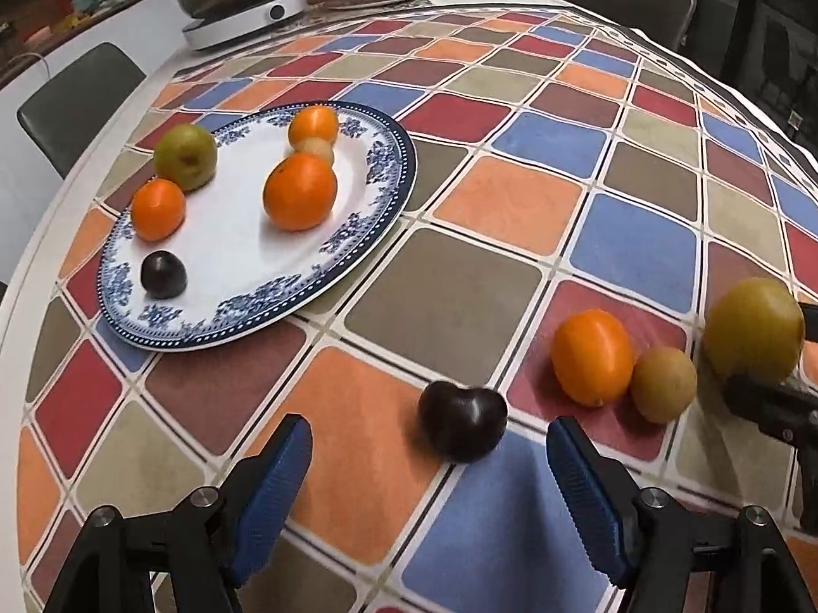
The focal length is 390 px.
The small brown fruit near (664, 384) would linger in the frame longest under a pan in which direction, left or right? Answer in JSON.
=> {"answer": "right"}
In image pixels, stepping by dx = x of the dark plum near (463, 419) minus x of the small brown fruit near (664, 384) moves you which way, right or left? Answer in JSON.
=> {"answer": "left"}
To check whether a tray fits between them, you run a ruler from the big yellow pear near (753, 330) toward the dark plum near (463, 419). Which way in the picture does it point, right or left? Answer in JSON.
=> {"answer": "left"}
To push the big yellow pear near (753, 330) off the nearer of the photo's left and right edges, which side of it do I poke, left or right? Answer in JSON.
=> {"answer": "left"}
